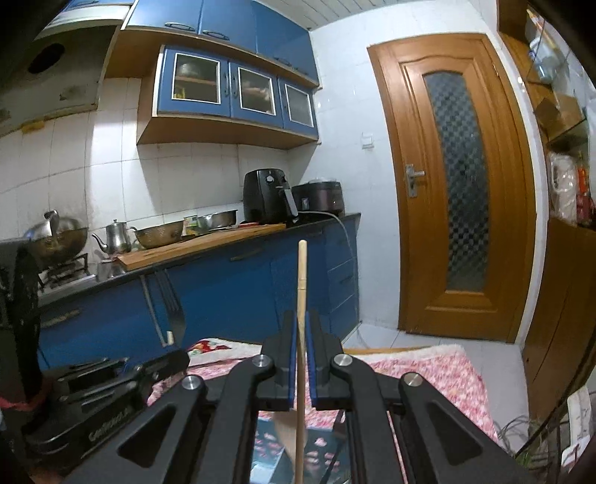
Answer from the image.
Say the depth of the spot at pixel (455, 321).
That's 111.3 cm.
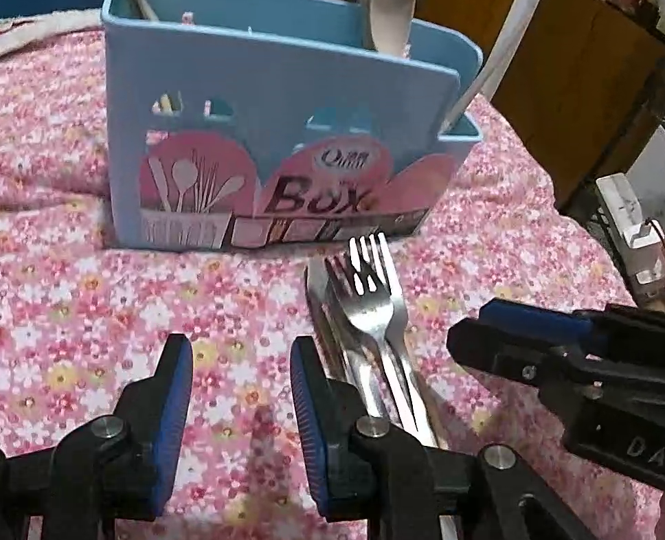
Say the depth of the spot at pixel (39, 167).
That's 19.7 cm.
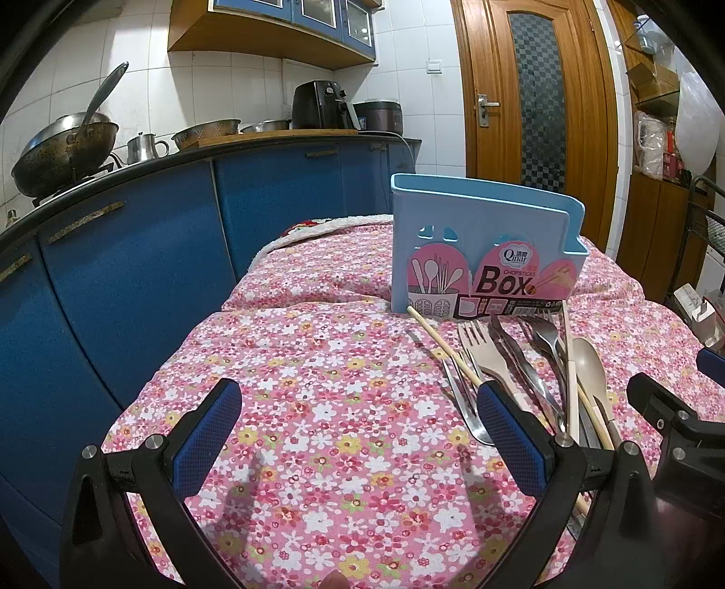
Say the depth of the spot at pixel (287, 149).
That's 62.5 cm.
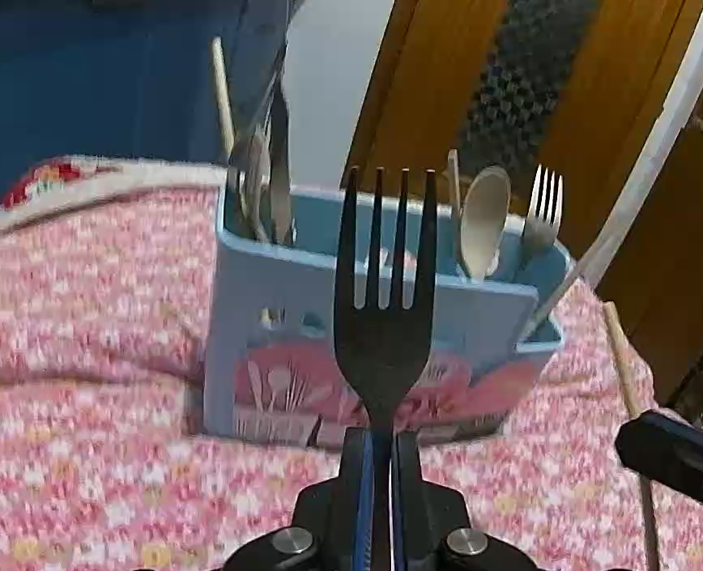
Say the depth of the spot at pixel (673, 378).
That's 97.8 cm.
